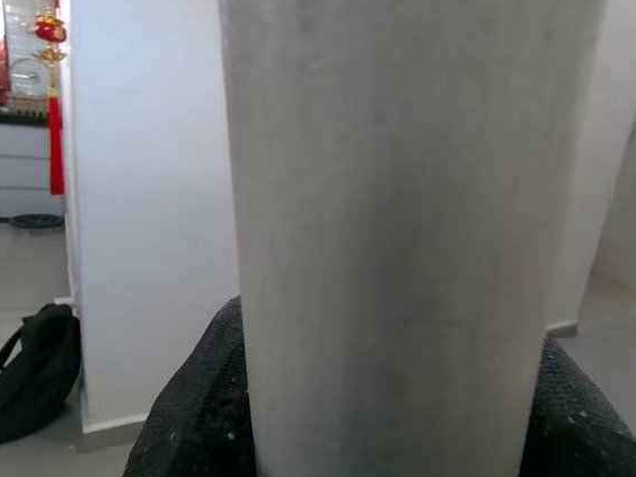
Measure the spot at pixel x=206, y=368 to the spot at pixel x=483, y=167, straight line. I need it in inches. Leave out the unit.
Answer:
1.8
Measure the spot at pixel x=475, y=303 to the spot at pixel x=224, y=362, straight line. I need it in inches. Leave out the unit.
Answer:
1.4
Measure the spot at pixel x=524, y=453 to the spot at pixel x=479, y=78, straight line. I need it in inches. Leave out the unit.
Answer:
2.0
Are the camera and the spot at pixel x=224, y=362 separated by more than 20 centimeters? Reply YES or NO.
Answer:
NO.
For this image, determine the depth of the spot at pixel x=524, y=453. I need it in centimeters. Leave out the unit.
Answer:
6.1
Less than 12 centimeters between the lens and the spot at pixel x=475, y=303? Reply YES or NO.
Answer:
YES.
